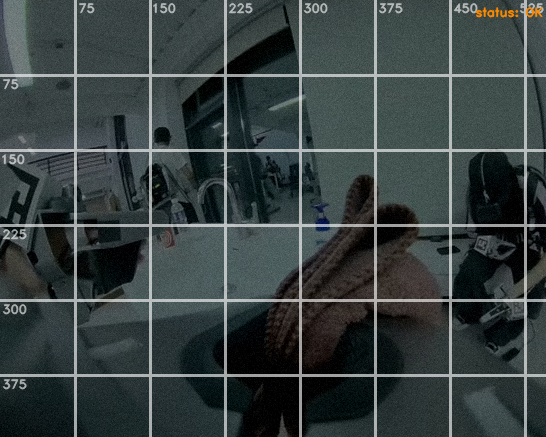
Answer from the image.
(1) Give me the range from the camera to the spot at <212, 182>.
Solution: ~57.5 cm
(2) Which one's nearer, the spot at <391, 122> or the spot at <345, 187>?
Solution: The spot at <391, 122>
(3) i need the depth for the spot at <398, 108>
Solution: ~72.4 cm
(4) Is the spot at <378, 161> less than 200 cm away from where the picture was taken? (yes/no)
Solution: Yes
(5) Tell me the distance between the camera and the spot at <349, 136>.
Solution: ~95.0 cm
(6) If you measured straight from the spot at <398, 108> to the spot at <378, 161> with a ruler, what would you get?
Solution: ~36.1 cm
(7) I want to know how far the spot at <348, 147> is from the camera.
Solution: ~98.1 cm
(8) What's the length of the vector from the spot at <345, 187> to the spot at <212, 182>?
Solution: ~86.5 cm
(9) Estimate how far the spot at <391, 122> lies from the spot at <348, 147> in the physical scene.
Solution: ~31.6 cm
